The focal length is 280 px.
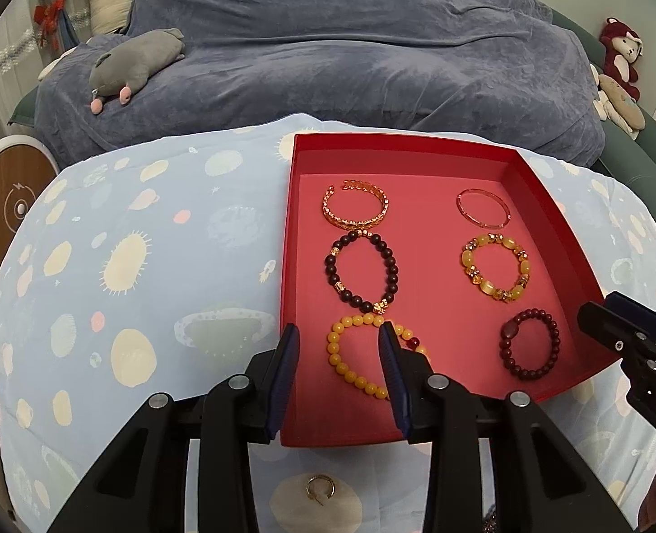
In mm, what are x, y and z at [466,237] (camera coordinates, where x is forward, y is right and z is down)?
(227, 124, -25)

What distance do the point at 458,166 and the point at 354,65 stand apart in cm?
56.9

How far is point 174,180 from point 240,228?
0.125 metres

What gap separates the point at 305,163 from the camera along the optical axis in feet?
0.840

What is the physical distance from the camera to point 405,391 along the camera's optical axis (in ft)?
0.253

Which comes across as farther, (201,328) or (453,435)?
(201,328)

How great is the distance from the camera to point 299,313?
0.188m

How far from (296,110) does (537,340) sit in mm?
714

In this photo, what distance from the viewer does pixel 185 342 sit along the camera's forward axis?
176mm

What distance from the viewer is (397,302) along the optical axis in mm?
194

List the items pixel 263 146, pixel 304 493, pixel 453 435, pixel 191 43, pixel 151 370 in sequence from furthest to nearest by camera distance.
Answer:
pixel 191 43 → pixel 263 146 → pixel 151 370 → pixel 304 493 → pixel 453 435

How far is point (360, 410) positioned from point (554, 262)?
21.5 cm

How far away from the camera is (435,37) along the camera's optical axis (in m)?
0.742

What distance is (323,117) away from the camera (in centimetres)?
66.4

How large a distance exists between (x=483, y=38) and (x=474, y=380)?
1.238 m

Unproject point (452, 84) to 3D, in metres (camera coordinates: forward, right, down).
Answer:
(0.609, 0.350, -0.517)

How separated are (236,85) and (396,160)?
23.78 inches

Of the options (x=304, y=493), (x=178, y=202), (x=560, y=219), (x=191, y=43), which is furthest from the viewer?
(x=191, y=43)

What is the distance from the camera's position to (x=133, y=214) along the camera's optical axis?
0.245 meters

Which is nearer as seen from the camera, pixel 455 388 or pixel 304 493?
pixel 455 388

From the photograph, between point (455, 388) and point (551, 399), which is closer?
point (455, 388)

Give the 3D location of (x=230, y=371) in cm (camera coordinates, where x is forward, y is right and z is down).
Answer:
(16.6, -6.5, 6.9)

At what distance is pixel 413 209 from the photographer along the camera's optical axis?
244mm
